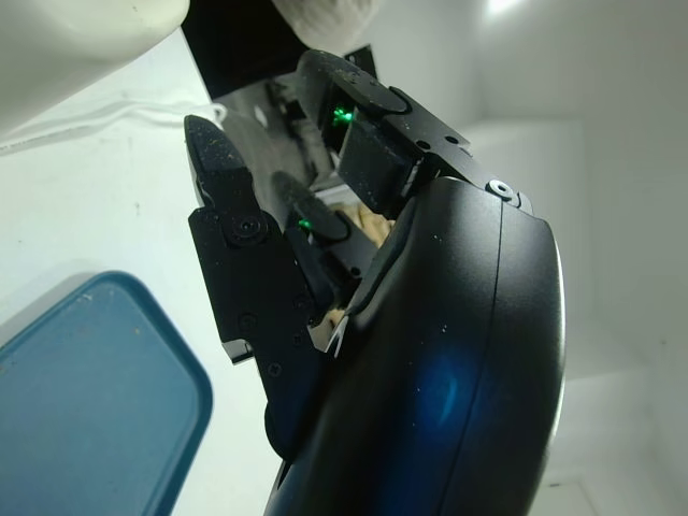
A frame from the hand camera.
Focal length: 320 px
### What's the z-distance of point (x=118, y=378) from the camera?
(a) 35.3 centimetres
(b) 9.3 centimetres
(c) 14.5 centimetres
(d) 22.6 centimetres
(d)

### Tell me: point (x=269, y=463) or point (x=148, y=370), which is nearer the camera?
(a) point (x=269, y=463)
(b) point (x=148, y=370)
(b)

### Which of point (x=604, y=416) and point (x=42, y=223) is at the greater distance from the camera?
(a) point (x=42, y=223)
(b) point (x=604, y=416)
(b)

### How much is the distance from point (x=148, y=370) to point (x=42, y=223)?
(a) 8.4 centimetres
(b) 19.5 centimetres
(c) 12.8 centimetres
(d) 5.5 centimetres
(c)

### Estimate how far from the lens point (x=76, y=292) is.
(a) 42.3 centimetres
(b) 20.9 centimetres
(b)

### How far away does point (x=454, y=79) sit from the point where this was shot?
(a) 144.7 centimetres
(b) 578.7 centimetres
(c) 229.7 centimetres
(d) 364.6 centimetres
(d)

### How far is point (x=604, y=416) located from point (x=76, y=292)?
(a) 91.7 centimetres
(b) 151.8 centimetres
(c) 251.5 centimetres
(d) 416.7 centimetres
(d)

